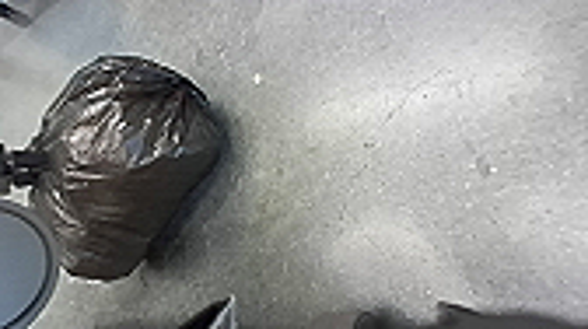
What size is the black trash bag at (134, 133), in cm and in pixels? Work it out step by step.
Actual size ≈ 29.0 cm
Edges: (56, 236), (177, 77)
Size in the image = sqrt((177 - 56)^2 + (236 - 77)^2) = 200 px
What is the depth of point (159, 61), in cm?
70.4
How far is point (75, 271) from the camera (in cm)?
48.7
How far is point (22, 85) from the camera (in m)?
1.159
